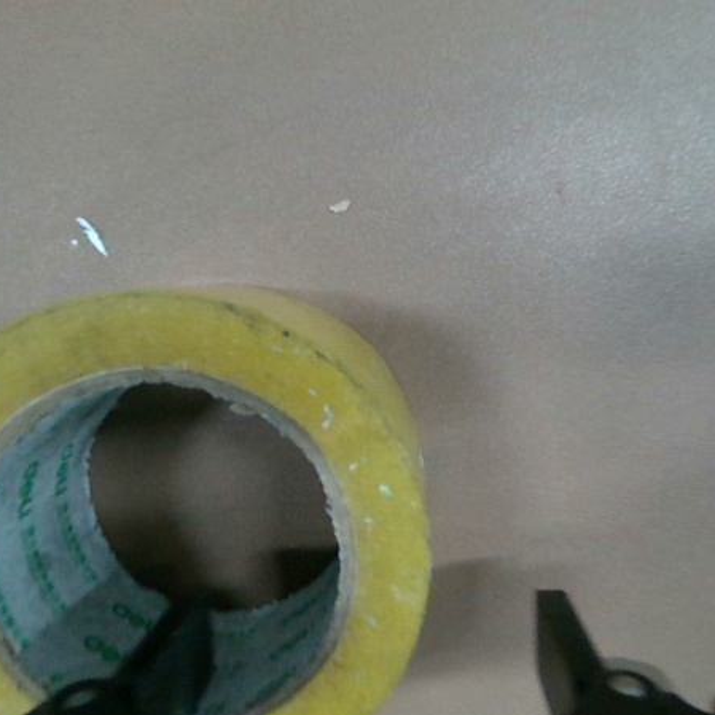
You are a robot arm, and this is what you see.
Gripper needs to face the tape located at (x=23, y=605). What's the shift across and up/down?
7.6 cm left, 1.4 cm up
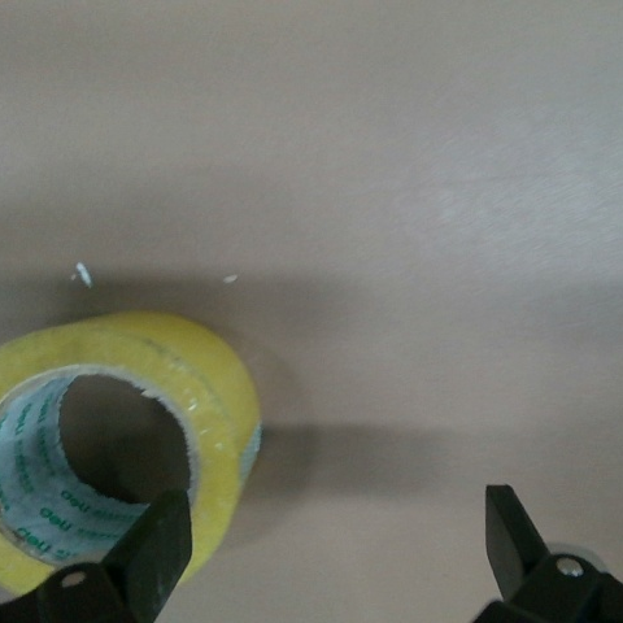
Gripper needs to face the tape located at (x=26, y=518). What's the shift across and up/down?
12.2 cm left, 2.2 cm down
